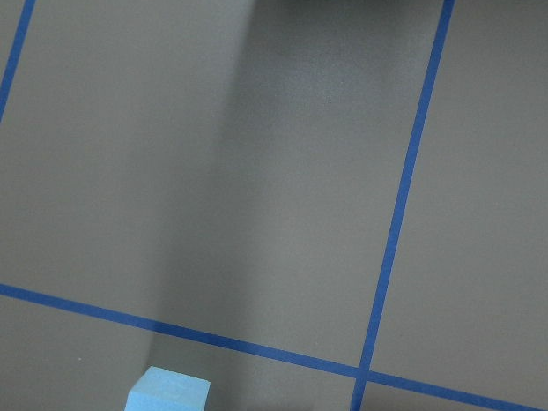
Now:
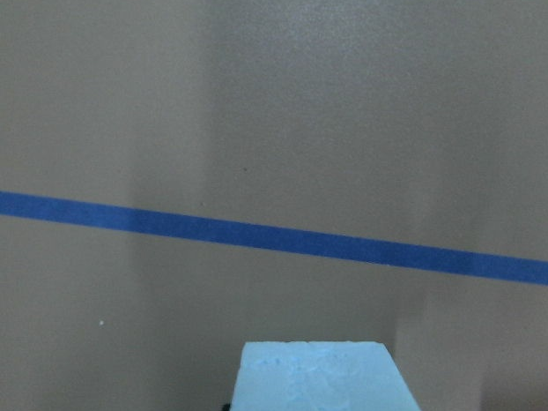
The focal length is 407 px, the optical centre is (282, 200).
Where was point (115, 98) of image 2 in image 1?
[101, 259]
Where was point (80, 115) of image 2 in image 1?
[85, 264]
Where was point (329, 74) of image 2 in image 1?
[193, 258]
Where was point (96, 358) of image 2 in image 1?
[73, 375]
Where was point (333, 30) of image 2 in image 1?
[197, 241]
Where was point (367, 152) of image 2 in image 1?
[206, 293]
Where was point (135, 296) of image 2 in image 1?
[96, 347]
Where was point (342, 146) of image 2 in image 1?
[196, 289]
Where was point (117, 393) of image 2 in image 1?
[80, 394]
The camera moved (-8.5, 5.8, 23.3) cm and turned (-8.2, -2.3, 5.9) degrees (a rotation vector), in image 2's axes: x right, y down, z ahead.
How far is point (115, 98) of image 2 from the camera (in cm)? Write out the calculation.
Same point in image 1: (101, 259)
Lens distortion: small
With the camera's turn undone = (101, 259) rotated by (8.2, 2.3, -5.9) degrees = (126, 217)
Disparity in y = 217 - 98 = 119 px
Pixels from centre = 217 - 200 = 17 px
Depth = (focal length * move down - pixels from centre * move ahead) / disparity = (407 * 5.8 - 17 * 23.3) / 119 = (2360.6 - 396.1) / 119 = 1964.5 / 119 = 16.5 cm
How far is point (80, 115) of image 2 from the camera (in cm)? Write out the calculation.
Same point in image 1: (85, 264)
Lens distortion: small
With the camera's turn undone = (85, 264) rotated by (8.2, 2.3, -5.9) degrees = (112, 223)
Disparity in y = 223 - 115 = 108 px
Pixels from centre = 223 - 200 = 23 px
Depth = (focal length * move down - pixels from centre * move ahead) / disparity = (407 * 5.8 - 23 * 23.3) / 108 = (2360.6 - 535.9) / 108 = 1824.7 / 108 = 16.9 cm
